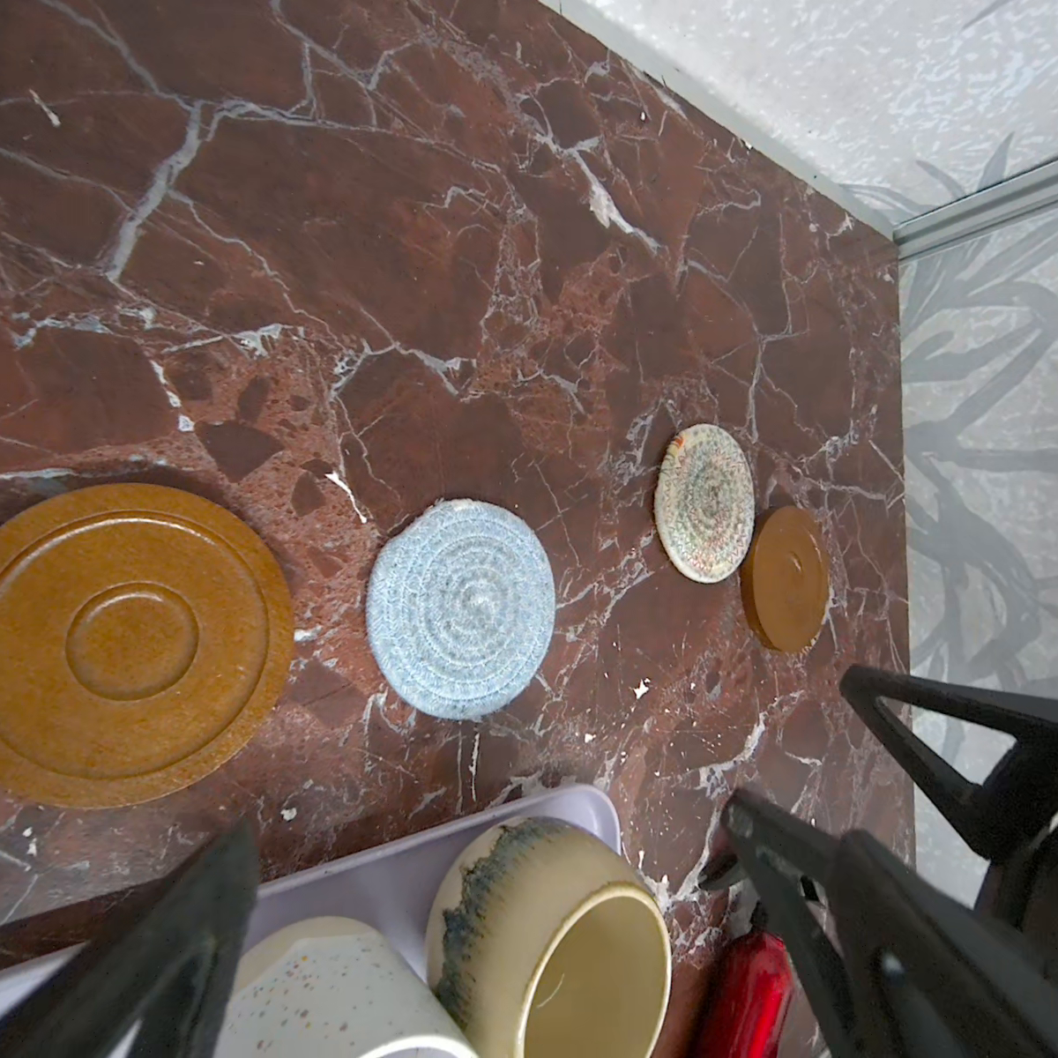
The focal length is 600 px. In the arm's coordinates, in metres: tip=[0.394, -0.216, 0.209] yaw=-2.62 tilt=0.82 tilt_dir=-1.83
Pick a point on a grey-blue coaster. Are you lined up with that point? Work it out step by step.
Grey-blue coaster: pixel (464, 578)
Where the gripper would land if it went straight down: (256, 695)
Error right in the image ~ 0.097 m
Error up in the image ~ 0.043 m
Image right, in the arm's axes = (cos(yaw), sin(yaw)) = (cos(-2.62), sin(-2.62)) = (-0.867, -0.498)
Image up, in the arm's axes = (-sin(yaw), cos(yaw)) = (0.498, -0.867)
Move = error right * image right + error up * image up = 0.097 * (-0.867, -0.498) + 0.043 * (0.498, -0.867) = (-0.063, -0.086) m
Target = tip + move = (0.394, -0.216) + (-0.063, -0.086) = (0.331, -0.302) m
Length of the move = sqrt((-0.063)**2 + (-0.086)**2) = 0.107 m
Lined up (within 0.02 m)? 0.107 >= 0.02, so no
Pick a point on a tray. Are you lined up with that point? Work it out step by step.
Tray: pixel (376, 887)
Where the gripper would land if it went straight down: (256, 695)
Error right in the image ~ 0.056 m
Error up in the image ~ -0.089 m
Image right, in the arm's axes = (cos(yaw), sin(yaw)) = (cos(-2.62), sin(-2.62)) = (-0.867, -0.498)
Image up, in the arm's axes = (-sin(yaw), cos(yaw)) = (0.498, -0.867)
Move = error right * image right + error up * image up = 0.056 * (-0.867, -0.498) + (-0.089) * (0.498, -0.867) = (-0.093, 0.049) m
Target = tip + move = (0.394, -0.216) + (-0.093, 0.049) = (0.301, -0.167) m
Length of the move = sqrt((-0.093)**2 + 0.049**2) = 0.105 m
Lined up (within 0.02 m)? 0.105 >= 0.02, so no
